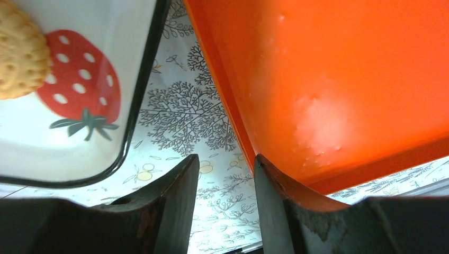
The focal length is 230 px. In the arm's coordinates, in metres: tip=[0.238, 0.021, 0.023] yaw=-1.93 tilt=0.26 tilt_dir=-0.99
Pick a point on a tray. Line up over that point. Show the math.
Tray: at (68, 124)
Spot straight below the gripper: (221, 138)
Error right in the image ≈ -0.091 m
Error up in the image ≈ 0.028 m
Image right, in the arm's axes = (cos(yaw), sin(yaw)) = (cos(-1.93), sin(-1.93)) = (-0.352, -0.936)
Image up, in the arm's axes = (-sin(yaw), cos(yaw)) = (0.936, -0.352)
Move = error right · image right + error up · image up = -0.091 · (-0.352, -0.936) + 0.028 · (0.936, -0.352) = (0.058, 0.075) m
New position = tip + move = (0.238, 0.021) + (0.058, 0.075) = (0.296, 0.096) m
Distance to move = √(0.058² + 0.075²) = 0.095 m
Lined up to begin with (within 0.02 m)? 0.095 ≥ 0.02, so no
